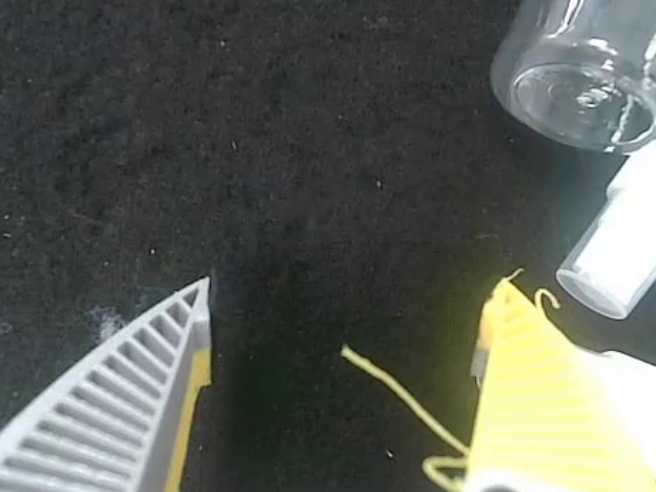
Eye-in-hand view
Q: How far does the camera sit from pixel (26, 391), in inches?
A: The camera is 5.3 inches from pixel (26, 391).
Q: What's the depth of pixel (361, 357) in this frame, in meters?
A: It's roughly 0.147 meters from the lens.
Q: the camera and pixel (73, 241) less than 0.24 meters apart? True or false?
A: true
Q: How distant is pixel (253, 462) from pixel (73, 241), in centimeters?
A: Best guess: 6.1 centimeters.
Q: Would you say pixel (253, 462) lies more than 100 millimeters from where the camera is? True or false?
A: true
